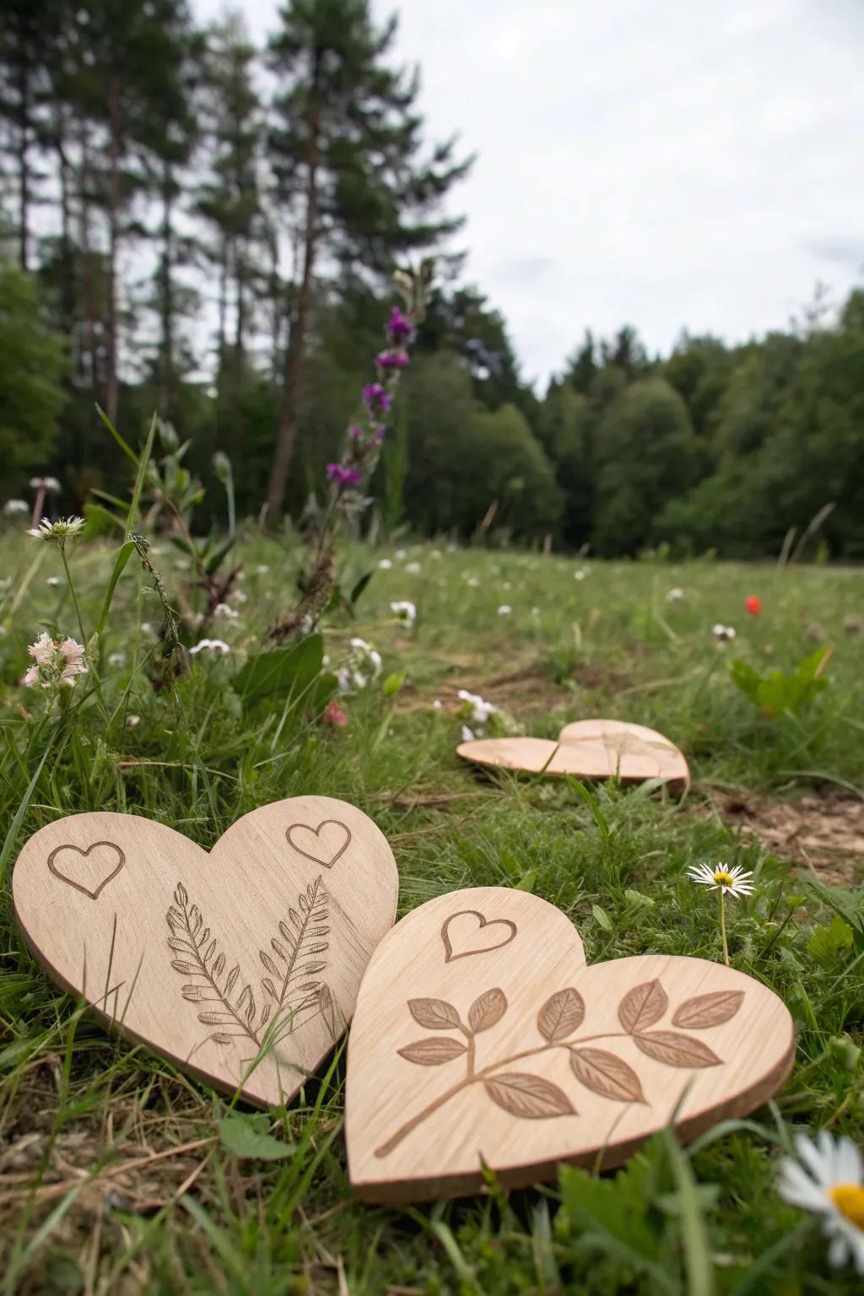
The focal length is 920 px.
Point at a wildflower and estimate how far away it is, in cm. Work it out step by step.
Pixel: (723, 889)
Edge pixels: (720, 863), (728, 966)
Apparent span = √((728 - 720)² + (966 - 863)²) = 103 px
True span ≈ 4.2 cm
Distance from the camera = focal length · true span / apparent span = 920 · 4.2 / 103 = 37.5 cm
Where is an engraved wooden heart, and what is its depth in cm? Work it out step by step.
Pixel: (540, 1054)
Edge pixels: (350, 1069), (789, 1027)
Apparent span = √((789 - 350)² + (1069 - 1027)²) = 441 px
True span ≈ 13.7 cm
Distance from the camera = focal length · true span / apparent span = 920 · 13.7 / 441 = 28.6 cm
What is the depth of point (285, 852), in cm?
37.6
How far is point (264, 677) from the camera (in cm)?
51.4
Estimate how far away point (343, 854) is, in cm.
38.3
